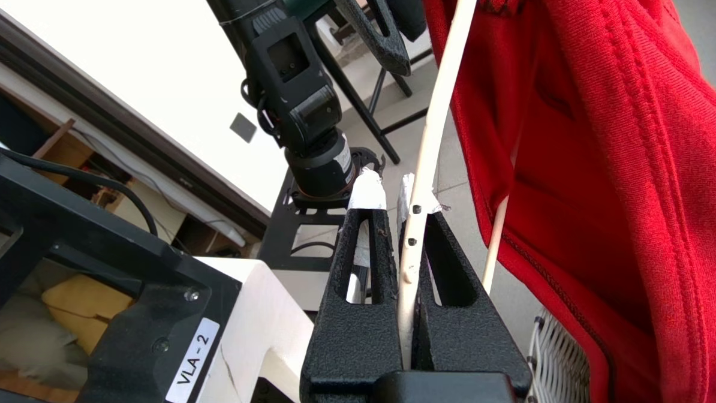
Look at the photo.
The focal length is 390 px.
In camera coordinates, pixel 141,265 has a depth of 204 mm.
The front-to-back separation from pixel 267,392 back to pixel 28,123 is 825 mm.
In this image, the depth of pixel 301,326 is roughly 306 mm.
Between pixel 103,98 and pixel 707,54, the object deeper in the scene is pixel 103,98.
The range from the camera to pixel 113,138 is 1195 mm.
